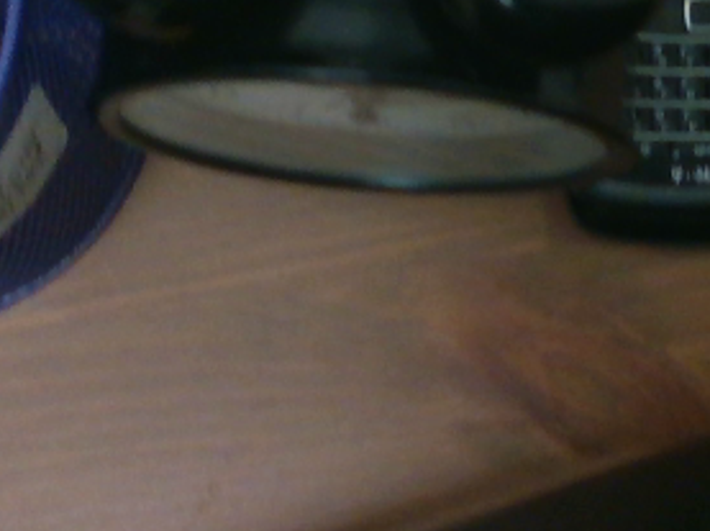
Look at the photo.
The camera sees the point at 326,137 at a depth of 11.9 inches.
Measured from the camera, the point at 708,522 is 12.0 inches away.
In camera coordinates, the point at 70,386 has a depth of 13.4 inches.
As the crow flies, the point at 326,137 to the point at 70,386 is 3.3 inches.
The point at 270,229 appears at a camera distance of 13.6 inches.
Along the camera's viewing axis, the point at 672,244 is 13.7 inches out.
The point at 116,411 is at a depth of 13.4 inches.
